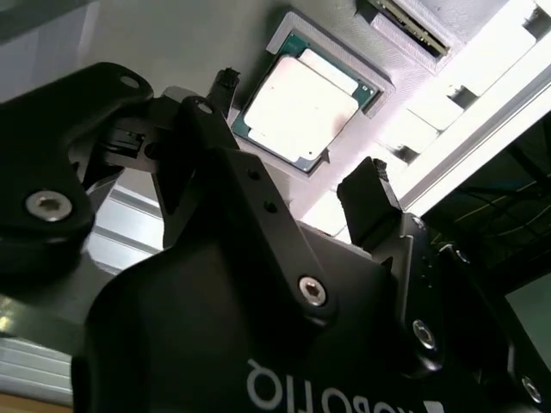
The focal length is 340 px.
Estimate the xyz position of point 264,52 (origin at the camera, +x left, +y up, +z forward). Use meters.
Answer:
(0.004, 0.069, 0.154)

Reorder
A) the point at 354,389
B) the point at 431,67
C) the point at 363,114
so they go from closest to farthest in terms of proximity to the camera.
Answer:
the point at 354,389, the point at 431,67, the point at 363,114

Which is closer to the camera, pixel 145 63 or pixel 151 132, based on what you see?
pixel 151 132

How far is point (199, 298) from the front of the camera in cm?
6.5

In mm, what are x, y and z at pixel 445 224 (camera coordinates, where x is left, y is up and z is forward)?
(-660, -76, 1304)

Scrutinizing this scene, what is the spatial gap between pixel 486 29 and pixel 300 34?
3.41 inches

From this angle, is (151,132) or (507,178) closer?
(151,132)

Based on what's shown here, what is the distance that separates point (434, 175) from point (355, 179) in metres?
0.080

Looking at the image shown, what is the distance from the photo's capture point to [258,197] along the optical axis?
8.4 centimetres

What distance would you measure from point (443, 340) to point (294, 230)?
4.3cm

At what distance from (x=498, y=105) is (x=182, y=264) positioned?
0.598 ft

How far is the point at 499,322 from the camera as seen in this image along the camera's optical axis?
0.095 m

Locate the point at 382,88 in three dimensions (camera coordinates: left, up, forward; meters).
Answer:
(-0.049, 0.052, 0.152)

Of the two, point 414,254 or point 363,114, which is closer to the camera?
point 414,254

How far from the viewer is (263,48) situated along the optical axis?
0.502 feet

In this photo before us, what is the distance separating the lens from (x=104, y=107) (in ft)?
0.283

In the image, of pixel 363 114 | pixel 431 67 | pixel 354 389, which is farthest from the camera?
pixel 363 114

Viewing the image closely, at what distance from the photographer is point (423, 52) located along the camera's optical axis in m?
0.127

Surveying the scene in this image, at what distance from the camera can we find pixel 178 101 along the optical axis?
0.379 feet

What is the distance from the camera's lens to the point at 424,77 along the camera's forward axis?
157 millimetres

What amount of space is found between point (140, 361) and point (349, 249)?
0.062 metres

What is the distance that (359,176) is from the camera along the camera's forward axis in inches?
5.92

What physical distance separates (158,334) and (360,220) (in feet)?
0.318
